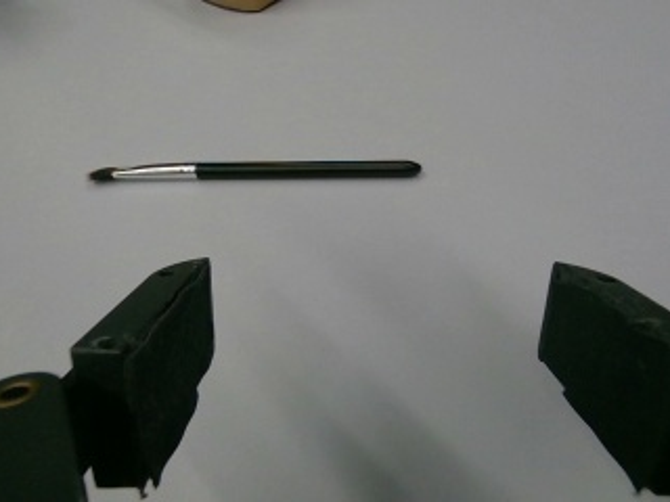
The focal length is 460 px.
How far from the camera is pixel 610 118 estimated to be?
21.4 centimetres

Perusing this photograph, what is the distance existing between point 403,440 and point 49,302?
0.469ft

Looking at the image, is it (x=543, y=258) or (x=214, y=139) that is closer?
(x=543, y=258)

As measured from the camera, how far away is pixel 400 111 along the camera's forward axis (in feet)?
0.758

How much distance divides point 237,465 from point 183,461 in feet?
0.055

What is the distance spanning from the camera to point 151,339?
0.072 metres

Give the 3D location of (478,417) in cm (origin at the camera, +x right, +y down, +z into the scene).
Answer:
(4.3, 5.0, 13.6)

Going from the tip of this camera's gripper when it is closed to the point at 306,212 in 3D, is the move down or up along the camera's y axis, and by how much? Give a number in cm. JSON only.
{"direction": "up", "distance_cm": 2.3}

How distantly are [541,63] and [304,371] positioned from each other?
211mm

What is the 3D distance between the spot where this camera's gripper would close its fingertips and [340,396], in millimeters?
51

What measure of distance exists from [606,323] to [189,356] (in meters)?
0.075

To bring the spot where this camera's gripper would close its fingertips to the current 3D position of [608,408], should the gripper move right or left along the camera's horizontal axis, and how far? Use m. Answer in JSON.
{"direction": "right", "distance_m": 0.039}

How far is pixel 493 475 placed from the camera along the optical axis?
0.126 metres

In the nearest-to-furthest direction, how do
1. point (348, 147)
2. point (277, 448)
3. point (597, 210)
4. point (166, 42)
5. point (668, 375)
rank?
point (668, 375) < point (277, 448) < point (597, 210) < point (348, 147) < point (166, 42)

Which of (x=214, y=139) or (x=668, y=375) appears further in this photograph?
(x=214, y=139)

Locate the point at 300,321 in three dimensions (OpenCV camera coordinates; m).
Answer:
(-0.012, 0.025, 0.161)

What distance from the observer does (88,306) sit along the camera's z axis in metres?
0.173

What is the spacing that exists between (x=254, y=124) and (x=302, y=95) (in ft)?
0.109

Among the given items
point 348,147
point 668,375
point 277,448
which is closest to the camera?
point 668,375

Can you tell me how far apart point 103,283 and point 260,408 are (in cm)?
8.6

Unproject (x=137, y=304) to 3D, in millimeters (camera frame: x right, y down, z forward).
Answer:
(-35, 9, 79)

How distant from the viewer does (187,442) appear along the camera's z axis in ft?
0.455

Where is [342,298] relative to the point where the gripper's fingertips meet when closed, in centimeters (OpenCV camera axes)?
(-0.5, 1.1, 5.4)

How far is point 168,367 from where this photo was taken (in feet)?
0.256

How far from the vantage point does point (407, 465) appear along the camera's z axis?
12.9 cm

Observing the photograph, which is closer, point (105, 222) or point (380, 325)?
point (380, 325)

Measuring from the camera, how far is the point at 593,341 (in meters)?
0.081
